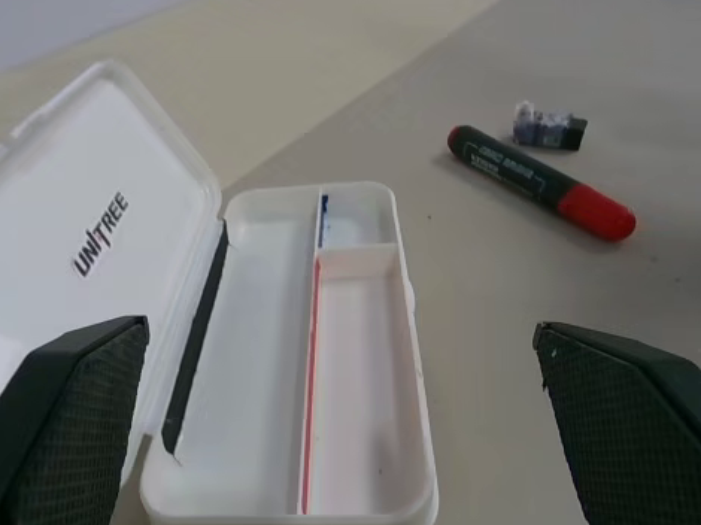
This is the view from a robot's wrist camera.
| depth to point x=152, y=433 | 0.17m |
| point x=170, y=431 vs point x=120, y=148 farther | point x=120, y=148 |
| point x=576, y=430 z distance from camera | 0.09m |
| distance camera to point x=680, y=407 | 0.07m |
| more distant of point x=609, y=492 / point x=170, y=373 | point x=170, y=373 |
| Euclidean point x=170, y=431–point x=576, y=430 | 0.13m |
